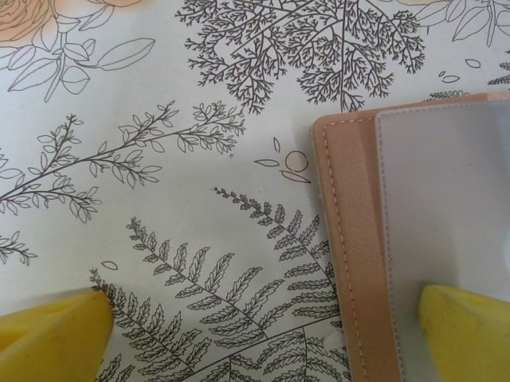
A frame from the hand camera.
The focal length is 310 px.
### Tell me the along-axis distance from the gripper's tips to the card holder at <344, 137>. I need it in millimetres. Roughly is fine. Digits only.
25

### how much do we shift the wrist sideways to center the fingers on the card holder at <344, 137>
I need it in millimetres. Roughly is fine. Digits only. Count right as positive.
+25

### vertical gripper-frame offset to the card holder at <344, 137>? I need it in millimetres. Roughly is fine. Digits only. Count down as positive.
-45

